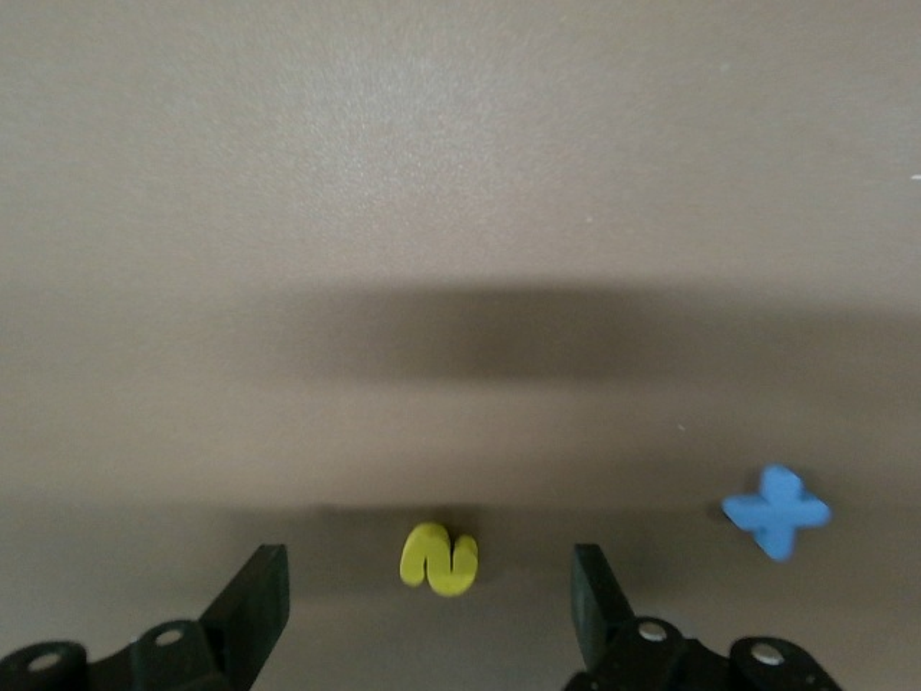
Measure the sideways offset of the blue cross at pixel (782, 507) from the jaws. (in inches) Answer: right: 4.3 inches
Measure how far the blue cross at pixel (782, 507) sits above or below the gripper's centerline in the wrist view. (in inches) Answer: up: 0.5 inches
